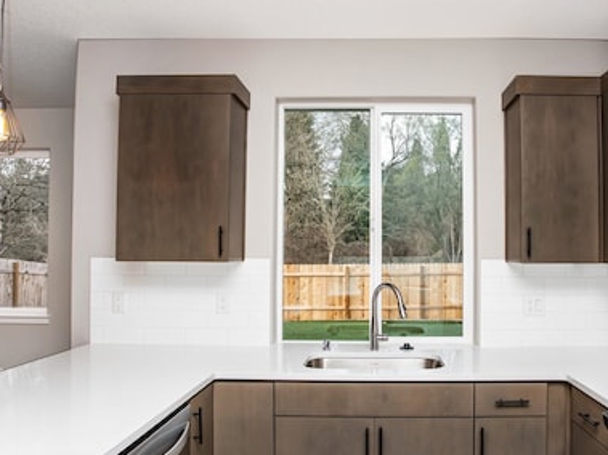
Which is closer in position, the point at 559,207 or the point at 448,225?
the point at 559,207

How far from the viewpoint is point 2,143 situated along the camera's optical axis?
2.31 meters

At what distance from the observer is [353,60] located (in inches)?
117

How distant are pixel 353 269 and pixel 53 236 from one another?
2.45 meters

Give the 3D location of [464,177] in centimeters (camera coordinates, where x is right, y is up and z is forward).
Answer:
(89, 28, 297)

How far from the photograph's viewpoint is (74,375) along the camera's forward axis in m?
2.25

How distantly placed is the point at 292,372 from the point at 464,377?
2.38 ft

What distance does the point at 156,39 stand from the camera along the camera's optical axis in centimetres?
311

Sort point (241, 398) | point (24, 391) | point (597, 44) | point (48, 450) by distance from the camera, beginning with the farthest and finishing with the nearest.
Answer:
point (597, 44)
point (241, 398)
point (24, 391)
point (48, 450)

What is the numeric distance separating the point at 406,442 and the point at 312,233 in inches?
50.2

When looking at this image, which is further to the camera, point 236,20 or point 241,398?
point 236,20

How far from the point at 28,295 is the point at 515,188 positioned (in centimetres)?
369

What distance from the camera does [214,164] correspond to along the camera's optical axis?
2703 mm

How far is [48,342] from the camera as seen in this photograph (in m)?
4.35

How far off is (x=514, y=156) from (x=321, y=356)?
138 cm

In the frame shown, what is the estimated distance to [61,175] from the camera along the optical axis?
4360mm

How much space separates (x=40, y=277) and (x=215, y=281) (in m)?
2.09

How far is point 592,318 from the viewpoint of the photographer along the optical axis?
8.89 ft

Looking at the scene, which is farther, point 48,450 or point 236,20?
point 236,20

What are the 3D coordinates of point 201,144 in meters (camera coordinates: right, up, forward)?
(-0.47, 0.39, 2.71)

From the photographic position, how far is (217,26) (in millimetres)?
2892

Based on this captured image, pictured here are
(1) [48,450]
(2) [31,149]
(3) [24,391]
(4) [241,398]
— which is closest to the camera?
(1) [48,450]

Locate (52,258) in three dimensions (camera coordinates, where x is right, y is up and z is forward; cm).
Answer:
(-182, -24, 434)
